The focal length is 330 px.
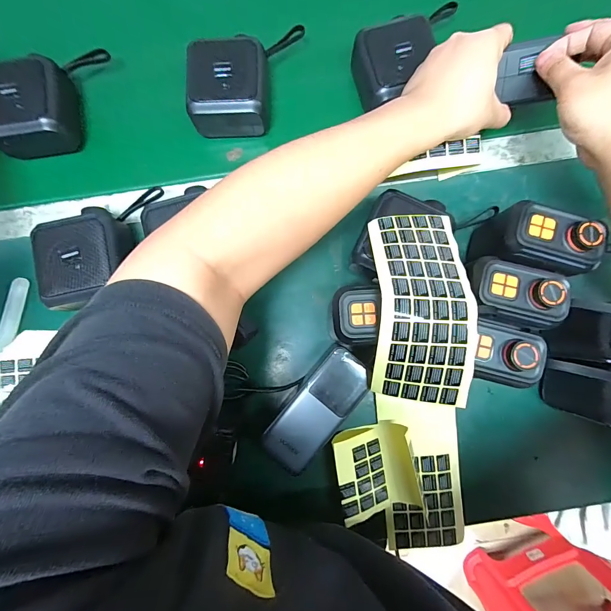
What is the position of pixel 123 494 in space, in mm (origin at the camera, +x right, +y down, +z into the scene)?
(-76, 79, 136)

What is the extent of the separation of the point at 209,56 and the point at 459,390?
0.426 metres

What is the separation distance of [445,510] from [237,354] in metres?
0.285

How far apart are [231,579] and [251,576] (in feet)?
0.060

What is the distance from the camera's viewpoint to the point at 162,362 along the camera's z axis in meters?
0.169

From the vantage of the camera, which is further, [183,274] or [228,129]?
[228,129]

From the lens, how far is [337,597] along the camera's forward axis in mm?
210

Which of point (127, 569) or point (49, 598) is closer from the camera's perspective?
point (49, 598)

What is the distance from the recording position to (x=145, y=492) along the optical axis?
0.144m

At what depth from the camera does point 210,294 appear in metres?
0.210

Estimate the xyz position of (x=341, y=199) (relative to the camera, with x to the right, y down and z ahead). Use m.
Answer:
(0.028, -0.082, 0.253)

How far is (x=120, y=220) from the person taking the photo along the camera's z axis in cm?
36.2

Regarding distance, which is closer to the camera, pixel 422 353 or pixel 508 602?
pixel 422 353

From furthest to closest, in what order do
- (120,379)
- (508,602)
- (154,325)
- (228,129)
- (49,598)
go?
(508,602) → (228,129) → (154,325) → (120,379) → (49,598)

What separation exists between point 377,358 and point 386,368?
0.044 feet

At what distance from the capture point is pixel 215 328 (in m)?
0.203

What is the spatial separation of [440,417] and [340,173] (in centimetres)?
28.4

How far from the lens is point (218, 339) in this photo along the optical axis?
20.3 centimetres

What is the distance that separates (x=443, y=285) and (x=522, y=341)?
0.080m

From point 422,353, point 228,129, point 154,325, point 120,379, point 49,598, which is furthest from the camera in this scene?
point 228,129

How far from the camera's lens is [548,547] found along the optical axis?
93.5 cm

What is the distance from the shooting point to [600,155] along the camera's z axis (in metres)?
0.270

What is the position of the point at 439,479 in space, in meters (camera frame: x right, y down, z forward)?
(0.146, 0.190, 0.358)
